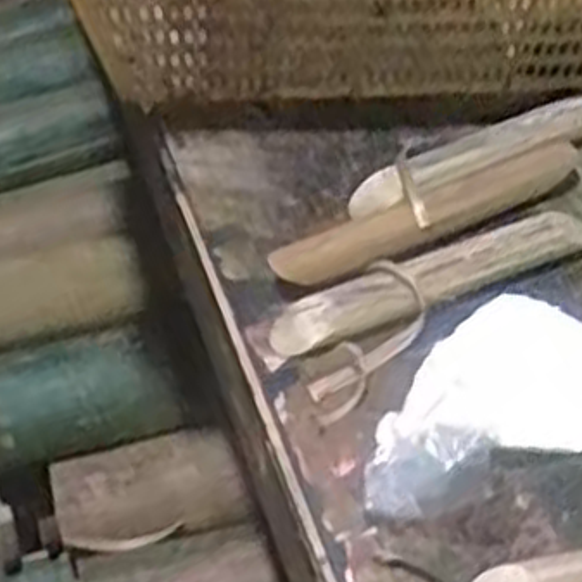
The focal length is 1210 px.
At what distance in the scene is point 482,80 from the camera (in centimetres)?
60.0

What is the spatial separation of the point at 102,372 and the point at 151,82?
28.9 cm

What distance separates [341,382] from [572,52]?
0.709ft

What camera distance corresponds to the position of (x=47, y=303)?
2.941 feet

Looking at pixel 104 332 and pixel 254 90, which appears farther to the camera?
pixel 104 332

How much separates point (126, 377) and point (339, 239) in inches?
13.38

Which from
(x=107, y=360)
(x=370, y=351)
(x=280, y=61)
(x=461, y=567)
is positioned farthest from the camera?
(x=107, y=360)

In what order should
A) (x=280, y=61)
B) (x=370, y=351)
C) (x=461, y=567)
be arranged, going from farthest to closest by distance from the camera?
(x=280, y=61) → (x=370, y=351) → (x=461, y=567)

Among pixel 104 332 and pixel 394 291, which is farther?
pixel 104 332

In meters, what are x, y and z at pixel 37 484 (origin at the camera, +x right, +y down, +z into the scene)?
(-0.175, 0.133, 0.855)

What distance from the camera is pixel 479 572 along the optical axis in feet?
1.42

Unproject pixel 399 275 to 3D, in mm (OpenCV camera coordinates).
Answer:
(45, -6, 503)

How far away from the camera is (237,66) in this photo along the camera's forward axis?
580 mm

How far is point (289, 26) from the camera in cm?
55.6

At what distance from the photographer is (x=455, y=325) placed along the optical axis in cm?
49.5

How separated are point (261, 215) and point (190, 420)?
30.5 centimetres

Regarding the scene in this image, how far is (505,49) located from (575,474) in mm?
220

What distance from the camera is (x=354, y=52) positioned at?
57.6 cm

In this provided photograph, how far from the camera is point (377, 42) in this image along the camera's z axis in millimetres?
569

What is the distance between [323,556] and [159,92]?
0.843 ft

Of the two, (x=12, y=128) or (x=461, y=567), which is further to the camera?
(x=12, y=128)

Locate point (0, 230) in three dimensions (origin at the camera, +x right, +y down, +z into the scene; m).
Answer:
(-0.233, -0.049, 0.984)

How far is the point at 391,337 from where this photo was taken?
0.49m
